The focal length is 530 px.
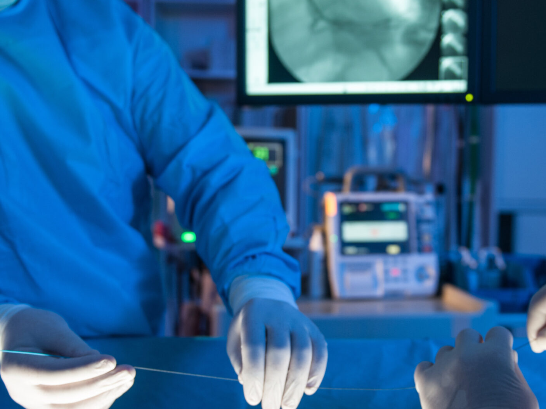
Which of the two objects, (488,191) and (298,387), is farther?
(488,191)

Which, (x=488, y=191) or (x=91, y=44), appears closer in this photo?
(x=91, y=44)

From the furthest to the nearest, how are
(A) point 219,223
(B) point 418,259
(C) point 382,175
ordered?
(C) point 382,175 → (B) point 418,259 → (A) point 219,223

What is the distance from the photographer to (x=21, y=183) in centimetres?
86

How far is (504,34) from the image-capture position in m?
1.08

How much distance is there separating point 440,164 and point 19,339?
264 centimetres

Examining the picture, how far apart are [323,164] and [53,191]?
2169mm

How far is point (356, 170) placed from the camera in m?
2.04

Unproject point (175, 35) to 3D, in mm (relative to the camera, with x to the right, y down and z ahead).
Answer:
(-560, -974, 3109)

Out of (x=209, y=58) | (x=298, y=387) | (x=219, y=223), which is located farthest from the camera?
(x=209, y=58)

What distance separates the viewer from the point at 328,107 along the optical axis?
118 inches

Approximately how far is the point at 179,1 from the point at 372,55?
2024 millimetres

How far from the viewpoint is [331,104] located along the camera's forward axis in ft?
3.93

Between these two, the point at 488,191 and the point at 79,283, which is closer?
the point at 79,283

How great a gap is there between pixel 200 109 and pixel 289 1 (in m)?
0.41

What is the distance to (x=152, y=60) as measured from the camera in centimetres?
95

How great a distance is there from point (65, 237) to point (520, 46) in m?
0.95

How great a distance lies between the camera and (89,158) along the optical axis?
34.7 inches

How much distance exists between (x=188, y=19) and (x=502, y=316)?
234 cm

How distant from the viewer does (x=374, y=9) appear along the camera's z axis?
1179 millimetres

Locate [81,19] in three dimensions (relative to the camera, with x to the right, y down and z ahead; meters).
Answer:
(-0.33, -0.32, 0.94)

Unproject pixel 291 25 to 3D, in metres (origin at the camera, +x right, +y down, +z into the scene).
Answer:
(0.04, -0.41, 1.21)

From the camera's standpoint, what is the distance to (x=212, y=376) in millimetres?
696
